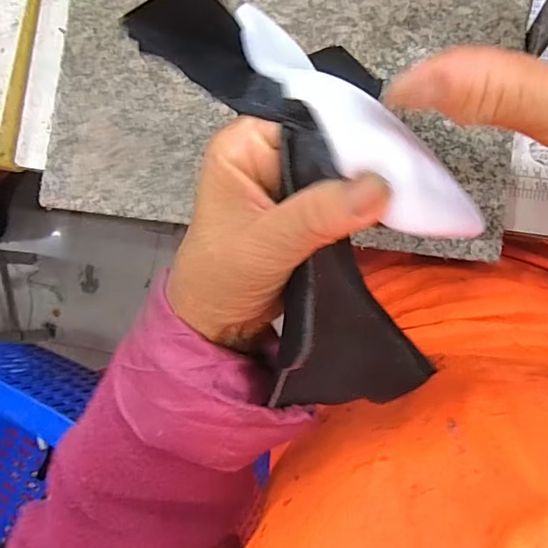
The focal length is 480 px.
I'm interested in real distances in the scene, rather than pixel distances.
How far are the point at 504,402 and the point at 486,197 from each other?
20.7 cm

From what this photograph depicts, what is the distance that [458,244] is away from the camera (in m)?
0.360

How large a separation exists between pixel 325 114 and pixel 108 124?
12.82 inches

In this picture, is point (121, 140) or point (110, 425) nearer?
point (110, 425)

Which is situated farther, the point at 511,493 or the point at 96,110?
the point at 96,110

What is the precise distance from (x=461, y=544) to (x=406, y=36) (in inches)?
13.53

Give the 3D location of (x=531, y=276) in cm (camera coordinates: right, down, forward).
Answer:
(23.4, 0.2, 41.8)

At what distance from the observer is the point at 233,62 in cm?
19.3

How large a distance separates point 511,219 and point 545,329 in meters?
0.094

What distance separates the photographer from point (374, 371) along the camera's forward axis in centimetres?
23.9

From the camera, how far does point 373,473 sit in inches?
7.83

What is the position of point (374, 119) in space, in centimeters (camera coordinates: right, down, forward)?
(3.4, -5.2, 15.7)

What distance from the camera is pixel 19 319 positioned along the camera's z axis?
1.147m

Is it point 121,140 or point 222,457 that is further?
point 121,140

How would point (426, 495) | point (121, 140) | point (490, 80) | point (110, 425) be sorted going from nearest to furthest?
point (490, 80), point (426, 495), point (110, 425), point (121, 140)

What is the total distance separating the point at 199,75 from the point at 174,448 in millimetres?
160

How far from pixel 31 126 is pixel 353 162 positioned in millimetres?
433

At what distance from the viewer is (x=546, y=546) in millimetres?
146

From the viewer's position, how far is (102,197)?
17.27 inches

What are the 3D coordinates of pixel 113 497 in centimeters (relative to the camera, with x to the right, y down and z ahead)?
(-7.4, 10.4, 25.3)

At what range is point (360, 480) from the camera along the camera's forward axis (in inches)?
7.86

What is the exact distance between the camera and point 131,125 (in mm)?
423

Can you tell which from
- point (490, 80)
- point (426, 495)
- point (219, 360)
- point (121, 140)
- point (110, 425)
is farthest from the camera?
point (121, 140)
